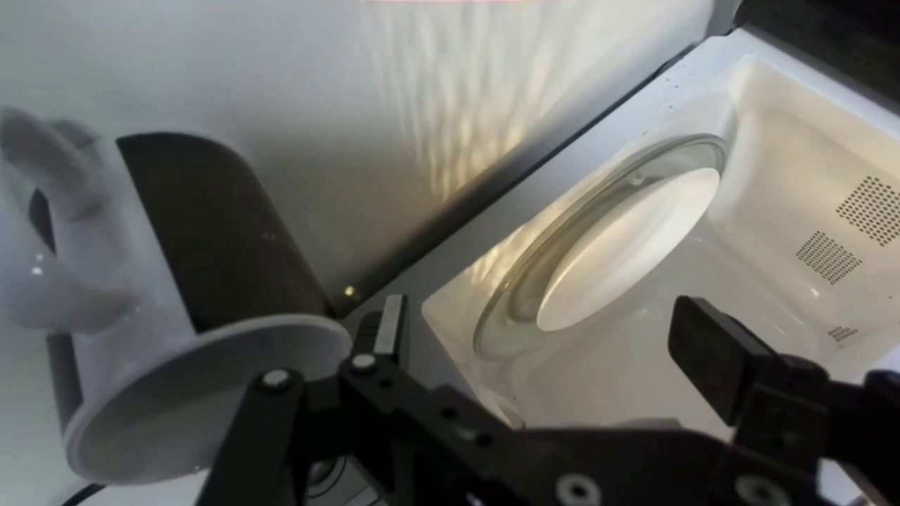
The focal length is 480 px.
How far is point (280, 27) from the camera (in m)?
0.181
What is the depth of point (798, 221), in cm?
41.1
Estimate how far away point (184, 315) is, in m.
0.132
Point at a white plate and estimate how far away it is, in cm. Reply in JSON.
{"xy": [623, 247], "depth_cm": 42.4}
